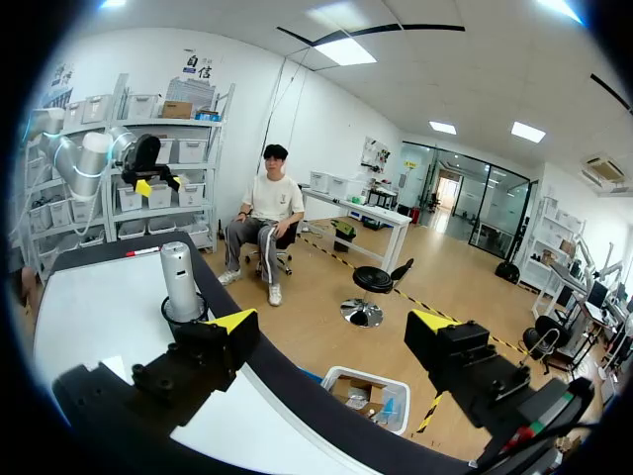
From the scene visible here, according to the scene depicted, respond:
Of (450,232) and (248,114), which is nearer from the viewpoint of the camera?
(248,114)

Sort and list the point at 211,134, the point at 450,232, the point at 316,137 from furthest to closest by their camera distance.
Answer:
1. the point at 450,232
2. the point at 316,137
3. the point at 211,134

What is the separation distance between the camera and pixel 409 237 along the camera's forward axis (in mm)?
4271

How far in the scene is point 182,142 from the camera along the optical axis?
1.35 metres

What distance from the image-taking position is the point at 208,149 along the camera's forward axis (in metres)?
1.78

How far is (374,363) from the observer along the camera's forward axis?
1.19 metres

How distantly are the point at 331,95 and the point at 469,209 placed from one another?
15.726 ft

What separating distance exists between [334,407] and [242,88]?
3.01 metres

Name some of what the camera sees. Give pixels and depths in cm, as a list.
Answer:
- probe (180, 278): 24.8 cm

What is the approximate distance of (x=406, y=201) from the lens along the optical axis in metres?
5.96

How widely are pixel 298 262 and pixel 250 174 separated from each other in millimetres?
1392

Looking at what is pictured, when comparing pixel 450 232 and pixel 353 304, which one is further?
pixel 450 232

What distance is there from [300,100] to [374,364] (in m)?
3.46

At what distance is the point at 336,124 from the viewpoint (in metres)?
3.52

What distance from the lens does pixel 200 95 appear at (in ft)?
4.98

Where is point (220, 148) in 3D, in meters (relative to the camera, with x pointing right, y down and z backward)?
(-1.035, -0.848, -1.661)

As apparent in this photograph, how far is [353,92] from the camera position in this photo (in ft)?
11.24

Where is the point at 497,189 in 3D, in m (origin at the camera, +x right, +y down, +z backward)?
(4.849, -1.393, -4.402)
